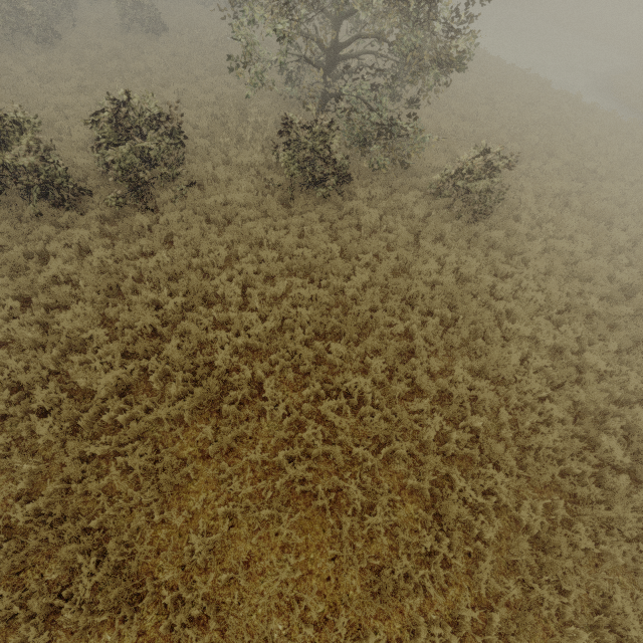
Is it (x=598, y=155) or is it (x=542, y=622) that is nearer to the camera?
(x=542, y=622)

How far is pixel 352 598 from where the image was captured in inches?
209

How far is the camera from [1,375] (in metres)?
6.90

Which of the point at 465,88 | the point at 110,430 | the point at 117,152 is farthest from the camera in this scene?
the point at 465,88

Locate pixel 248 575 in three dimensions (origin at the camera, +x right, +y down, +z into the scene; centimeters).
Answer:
(-121, 422, 534)

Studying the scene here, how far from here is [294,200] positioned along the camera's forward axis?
35.7ft

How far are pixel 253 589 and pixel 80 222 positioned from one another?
10153mm

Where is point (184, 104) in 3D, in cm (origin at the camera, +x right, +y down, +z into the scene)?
(-649, -1025, 1522)

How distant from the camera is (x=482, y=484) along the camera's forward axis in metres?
6.41

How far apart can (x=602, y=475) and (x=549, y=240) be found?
25.8 ft

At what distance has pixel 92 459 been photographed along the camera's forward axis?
613 cm

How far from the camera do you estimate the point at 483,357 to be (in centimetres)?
811

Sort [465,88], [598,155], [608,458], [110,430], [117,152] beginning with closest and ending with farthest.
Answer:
[110,430], [608,458], [117,152], [598,155], [465,88]

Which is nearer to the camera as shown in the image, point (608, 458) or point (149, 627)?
point (149, 627)

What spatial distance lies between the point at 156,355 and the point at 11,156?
6537 millimetres

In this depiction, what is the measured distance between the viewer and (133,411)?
6.48 metres

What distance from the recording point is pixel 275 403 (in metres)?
7.00

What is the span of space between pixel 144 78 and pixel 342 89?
11049 mm

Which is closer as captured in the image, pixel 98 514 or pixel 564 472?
pixel 98 514

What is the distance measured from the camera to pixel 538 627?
5.10 meters

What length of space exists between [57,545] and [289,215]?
9.74 meters

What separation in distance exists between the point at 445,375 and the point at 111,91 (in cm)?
1907

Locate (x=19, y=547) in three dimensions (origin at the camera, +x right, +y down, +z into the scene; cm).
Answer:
(-480, 359, 511)
